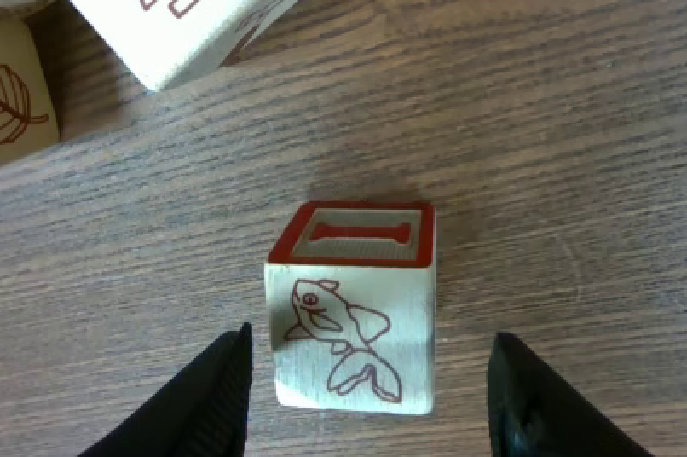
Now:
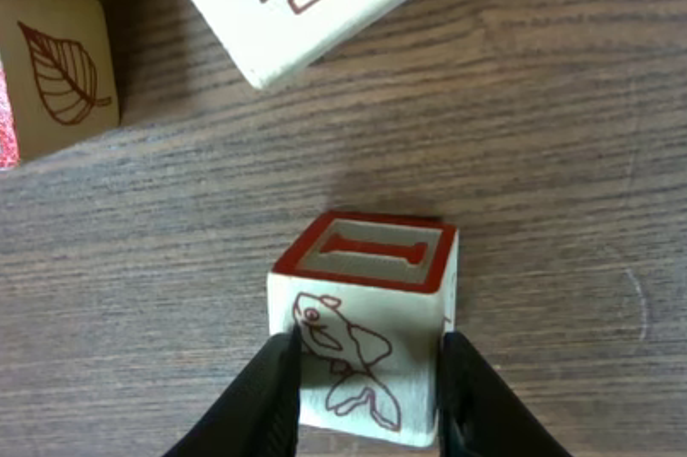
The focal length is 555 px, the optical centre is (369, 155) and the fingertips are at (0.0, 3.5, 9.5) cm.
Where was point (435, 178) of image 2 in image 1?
[359, 162]
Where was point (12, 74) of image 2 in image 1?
out of view
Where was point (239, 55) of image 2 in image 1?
[133, 63]
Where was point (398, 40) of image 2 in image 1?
[306, 32]
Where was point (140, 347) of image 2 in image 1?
[109, 350]
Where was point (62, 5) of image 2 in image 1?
out of view
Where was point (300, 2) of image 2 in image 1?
[180, 7]
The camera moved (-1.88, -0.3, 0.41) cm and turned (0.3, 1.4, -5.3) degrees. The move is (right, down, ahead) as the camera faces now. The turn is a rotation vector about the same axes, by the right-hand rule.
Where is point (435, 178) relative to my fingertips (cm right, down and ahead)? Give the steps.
Match in image 1: (359, 162)
Lens distortion: small
Corrected for the turn = (359, 162) rotated by (-0.3, -1.4, 5.3) degrees = (345, 163)
Disparity in x = 345 - 435 = -90 px
Pixels from centre = 345 - 369 = -24 px
Depth = (focal length · move right - pixels from centre · move ahead) / disparity = (555 · (-1.88) - (-24) · 0.41) / (-90) = (-1043.4 - (-9.84)) / (-90) = -1033.56 / (-90) = 11.5 cm
Right of the camera = (x - centre x) · depth / focal length = (435 - 369) · 11.5 / 555 = 1.4 cm
Down from the camera = (y - centre y) · depth / focal length = (178 - 155) · 11.5 / 555 = 0.5 cm
Offset = (right, down, depth) - fingertips = (1.4, 0.5, 11.5) - (0.0, 3.5, 9.5) = (1.4, -3.0, 2.0) cm
Between the fingers? no
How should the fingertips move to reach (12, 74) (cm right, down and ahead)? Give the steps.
Match in image 1: out of view, so can't triangulate
Depth ≈ 9.1 cm
Right of the camera = (x - centre x) · depth / focal length = (12 - 369) · 9.1 / 555 = -5.9 cm
Down from the camera = (y - centre y) · depth / focal length = (74 - 155) · 9.1 / 555 = -1.3 cm
Offset = (right, down, depth) - fingertips = (-5.9, -1.3, 9.1) - (0.0, 3.5, 9.5) = (-5.9, -4.8, -0.4) cm
Between the fingers? no
